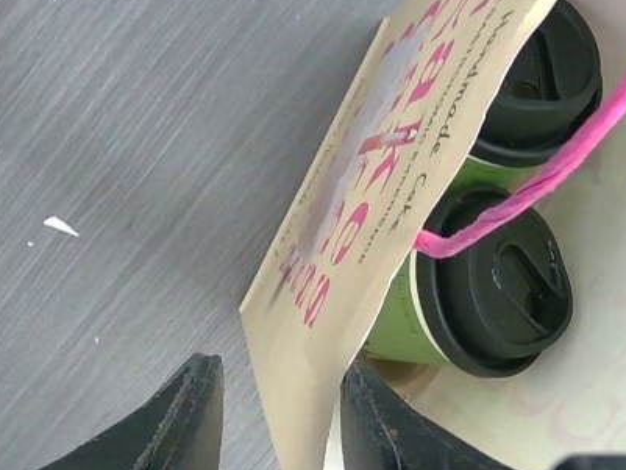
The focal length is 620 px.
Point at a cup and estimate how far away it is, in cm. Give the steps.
Position in the image: (550, 89)
Edges: (486, 183), (590, 33)
Apparent size = √((590 − 486)² + (183 − 33)²) = 183 px
Actual size ≈ 7.6 cm
Depth = focal length × actual size / apparent size = 620 × 7.6 / 183 = 25.7 cm
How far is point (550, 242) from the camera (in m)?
0.280
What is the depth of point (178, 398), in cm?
11.1
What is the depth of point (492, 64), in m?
0.139
